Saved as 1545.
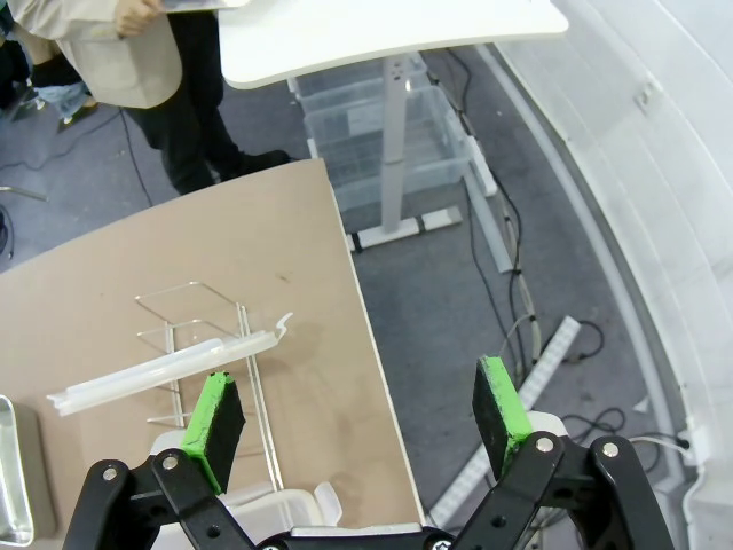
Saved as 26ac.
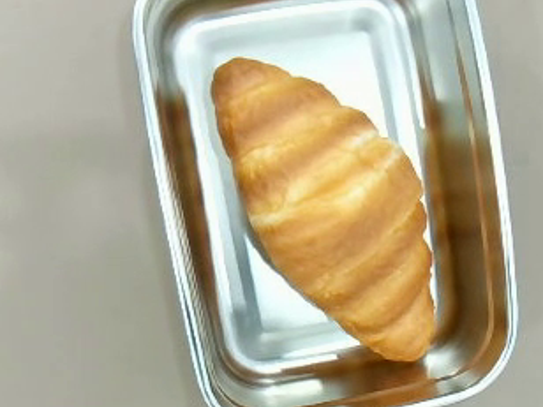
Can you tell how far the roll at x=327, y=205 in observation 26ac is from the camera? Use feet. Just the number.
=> 0.8
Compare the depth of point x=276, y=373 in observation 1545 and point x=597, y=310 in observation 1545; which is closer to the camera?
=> point x=276, y=373 in observation 1545
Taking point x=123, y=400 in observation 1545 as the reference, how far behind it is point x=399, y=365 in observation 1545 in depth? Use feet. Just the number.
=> 2.9
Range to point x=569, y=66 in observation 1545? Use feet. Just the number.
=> 4.1
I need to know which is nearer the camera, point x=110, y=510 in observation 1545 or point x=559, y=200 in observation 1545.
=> point x=110, y=510 in observation 1545
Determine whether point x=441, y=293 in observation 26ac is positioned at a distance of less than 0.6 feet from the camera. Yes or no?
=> No.
